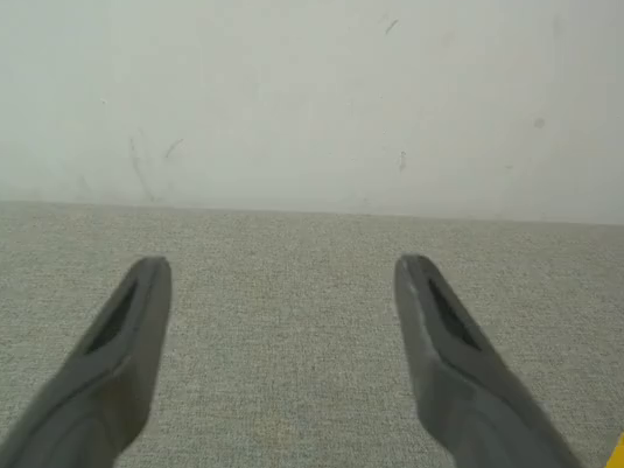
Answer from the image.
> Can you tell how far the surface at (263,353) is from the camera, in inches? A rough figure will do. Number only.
12
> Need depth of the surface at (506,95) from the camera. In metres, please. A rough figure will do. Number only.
0.54
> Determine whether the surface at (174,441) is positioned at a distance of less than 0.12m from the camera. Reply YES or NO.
NO
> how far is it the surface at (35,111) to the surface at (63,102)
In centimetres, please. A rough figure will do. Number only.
3
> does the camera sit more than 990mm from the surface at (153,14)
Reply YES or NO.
NO
